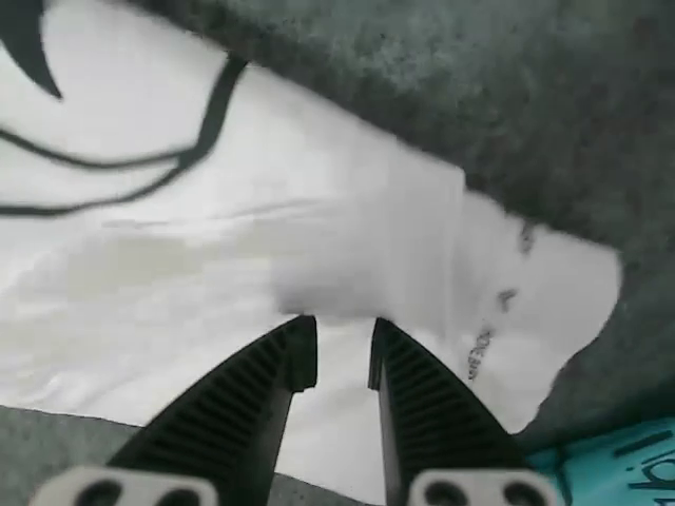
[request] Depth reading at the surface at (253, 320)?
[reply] Seen from the camera, the surface at (253, 320) lies at a depth of 13.9 centimeters.
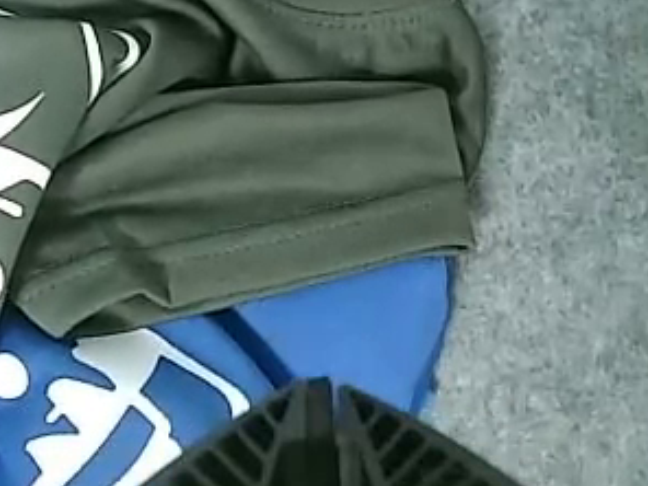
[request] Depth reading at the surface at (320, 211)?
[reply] Seen from the camera, the surface at (320, 211) lies at a depth of 25.0 centimeters.
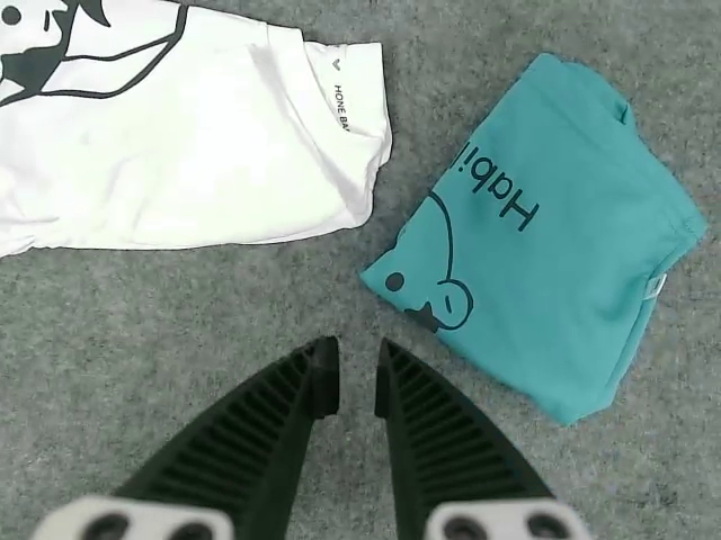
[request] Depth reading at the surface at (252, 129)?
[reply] Seen from the camera, the surface at (252, 129) lies at a depth of 26.4 centimeters.
